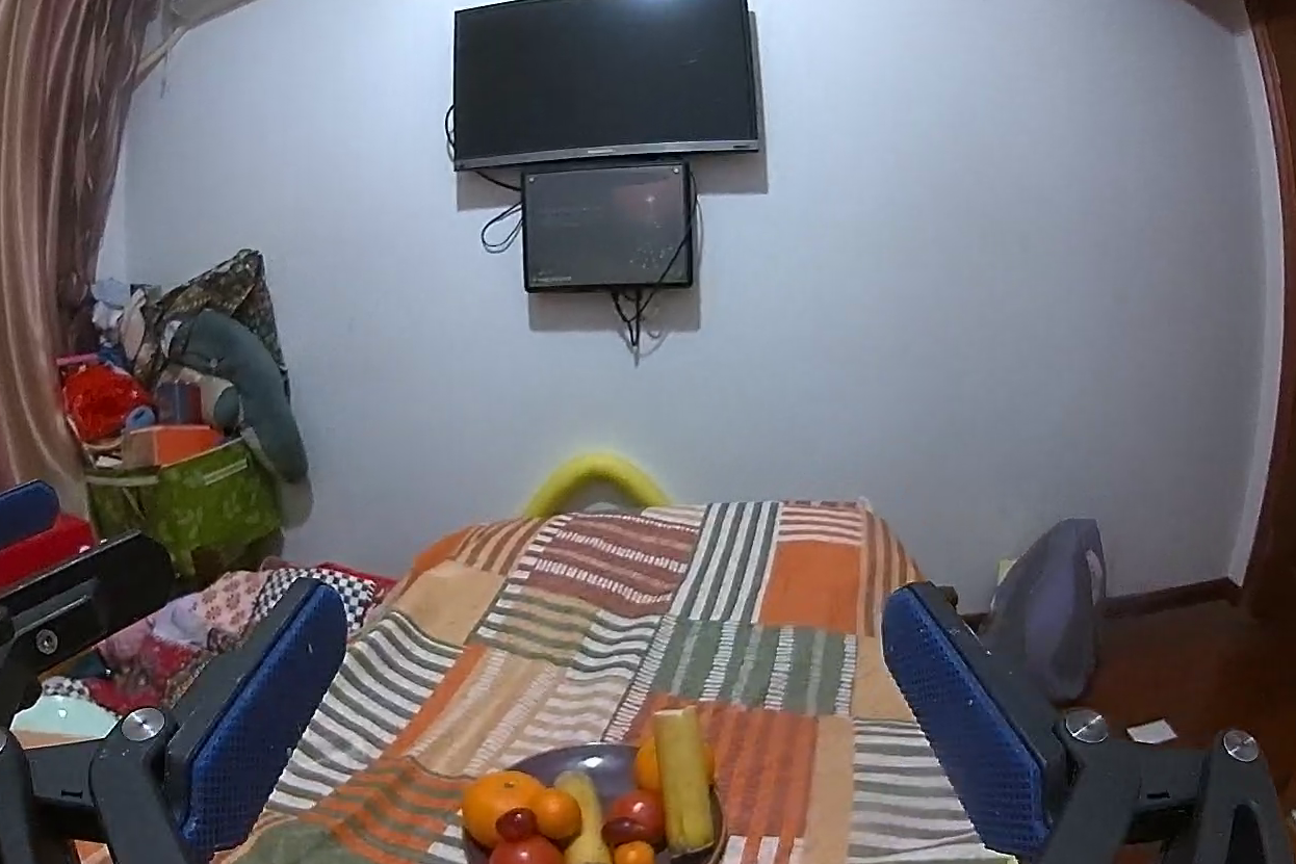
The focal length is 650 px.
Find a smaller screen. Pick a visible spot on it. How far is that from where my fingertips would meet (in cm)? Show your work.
Where the fingertips would meet: at (616, 587), depth ≈ 12.9 cm
Smaller screen: at (610, 227), depth ≈ 140.8 cm
Forward = object depth - fingertip depth = 140.8 - 12.9 = 127.9 cm
Right of the fingertips ≈ -0.3 cm
Down from the fingertips ≈ -44.8 cm
Straight-line distance = sqrt(forward^2 + right^2 + down^2) = sqrt(127.9^2 + (-0.3)^2 + (-44.8)^2) = 135.5 cm
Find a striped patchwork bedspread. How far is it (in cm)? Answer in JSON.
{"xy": [734, 585], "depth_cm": 74.9}
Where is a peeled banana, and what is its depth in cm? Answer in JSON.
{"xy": [589, 835], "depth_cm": 37.0}
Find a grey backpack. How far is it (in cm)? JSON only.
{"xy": [1052, 606], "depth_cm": 120.3}
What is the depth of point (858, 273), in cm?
140.8
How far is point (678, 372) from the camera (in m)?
1.53
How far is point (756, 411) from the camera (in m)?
1.51
